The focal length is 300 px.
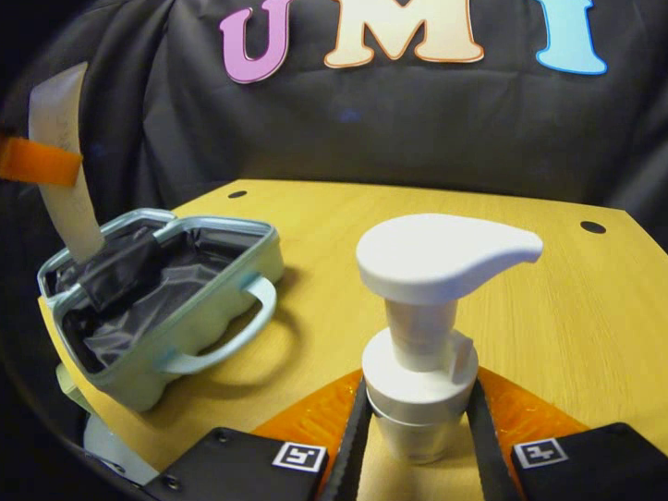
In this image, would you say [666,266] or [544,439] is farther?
[666,266]

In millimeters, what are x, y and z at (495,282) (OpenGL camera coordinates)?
(211, -51, -346)

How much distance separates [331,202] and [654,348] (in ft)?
2.166

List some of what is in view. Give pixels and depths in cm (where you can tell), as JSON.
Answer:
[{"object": "tube", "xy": [59, 121]}, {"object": "suitcase", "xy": [197, 326], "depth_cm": 27.3}, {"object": "table", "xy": [613, 317], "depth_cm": 23.2}, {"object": "white pump bottle", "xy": [419, 336], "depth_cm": 8.3}]

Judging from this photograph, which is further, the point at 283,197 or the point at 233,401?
the point at 283,197

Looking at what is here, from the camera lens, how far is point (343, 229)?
0.535m

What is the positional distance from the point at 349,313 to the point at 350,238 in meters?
0.191

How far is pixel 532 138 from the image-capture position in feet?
1.638

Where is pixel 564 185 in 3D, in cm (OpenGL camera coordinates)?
(52.6, 17.6, -51.5)

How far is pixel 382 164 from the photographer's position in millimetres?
696

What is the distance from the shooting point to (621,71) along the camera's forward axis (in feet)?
0.961

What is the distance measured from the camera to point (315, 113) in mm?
690

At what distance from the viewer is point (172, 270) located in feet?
1.386

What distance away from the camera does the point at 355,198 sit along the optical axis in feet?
2.180

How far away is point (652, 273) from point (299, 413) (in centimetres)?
54.4

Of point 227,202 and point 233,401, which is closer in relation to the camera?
point 233,401

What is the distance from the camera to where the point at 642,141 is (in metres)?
0.352

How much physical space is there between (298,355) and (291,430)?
211 millimetres
